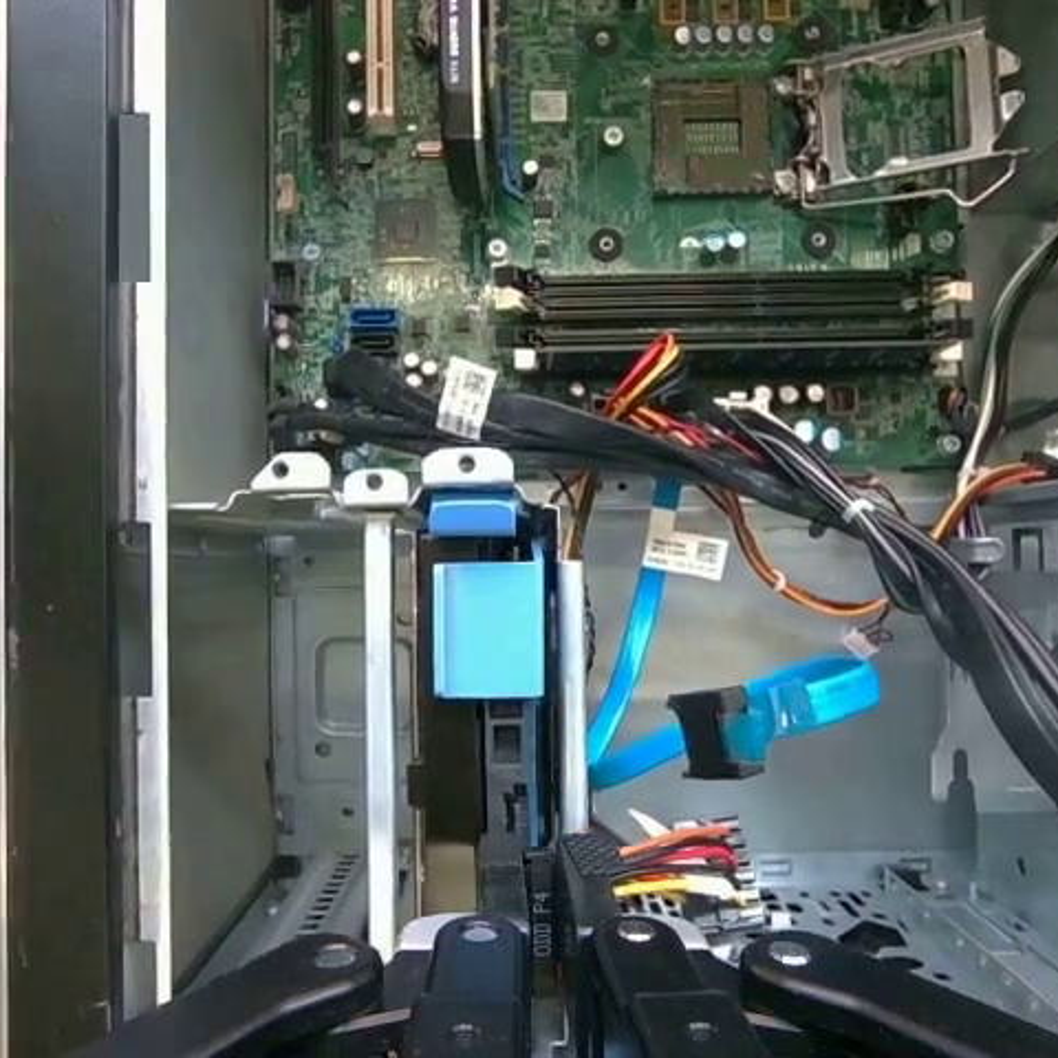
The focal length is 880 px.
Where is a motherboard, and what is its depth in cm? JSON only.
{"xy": [523, 188], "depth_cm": 31.2}
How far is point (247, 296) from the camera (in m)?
0.282
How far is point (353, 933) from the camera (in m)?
0.237
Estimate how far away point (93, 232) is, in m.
0.155
